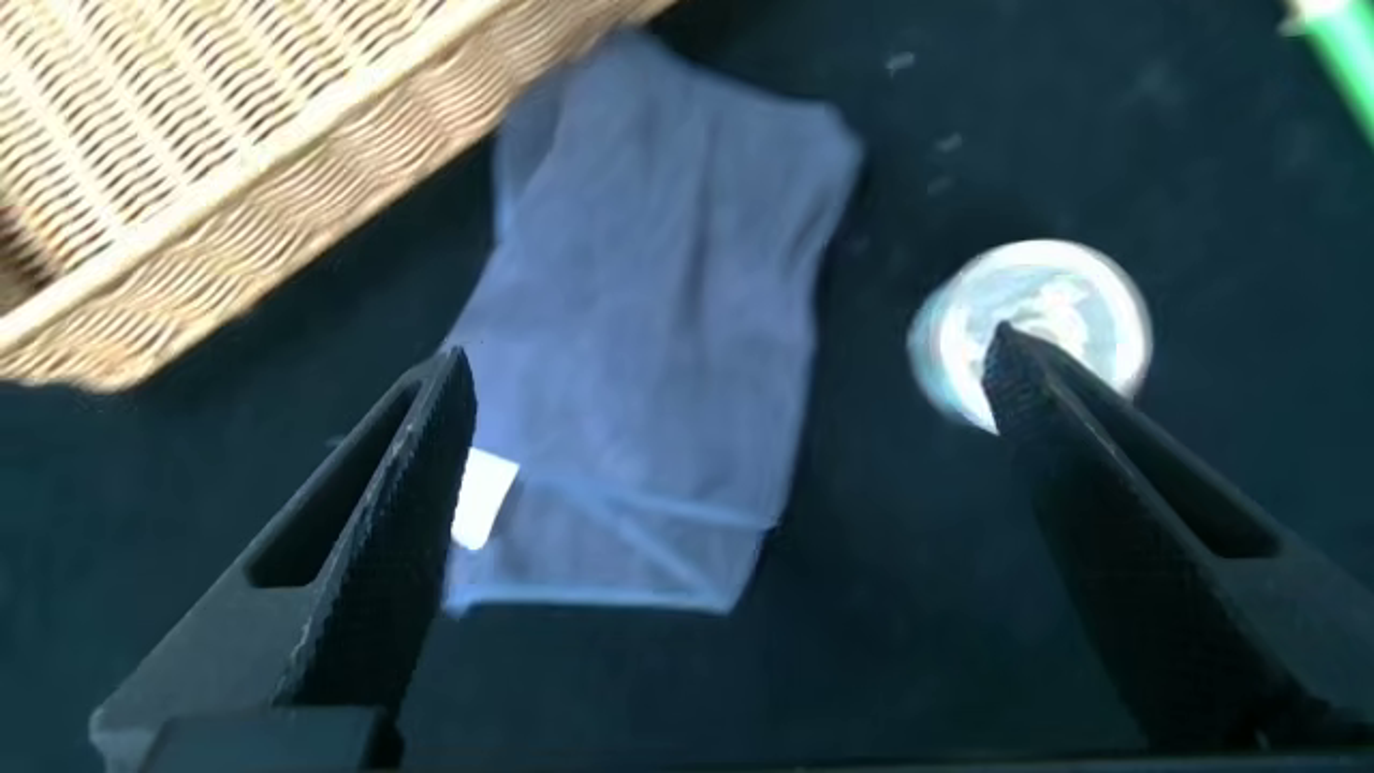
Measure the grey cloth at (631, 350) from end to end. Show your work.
Real size ≈ 20.4 cm
Endpoints: (577, 603), (692, 68)
Size in pixels = √((692 - 577)² + (603 - 68)²) = 547 px
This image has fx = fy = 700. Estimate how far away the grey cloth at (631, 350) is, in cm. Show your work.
Depth = focal length · real size / size in pixels = 700 · 20.4 / 547 = 26.1 cm
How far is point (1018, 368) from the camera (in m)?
0.106
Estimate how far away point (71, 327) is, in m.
0.225
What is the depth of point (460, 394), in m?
0.117
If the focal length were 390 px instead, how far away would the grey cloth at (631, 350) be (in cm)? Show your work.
Depth = focal length · real size / size in pixels = 390 · 20.4 / 547 = 14.5 cm
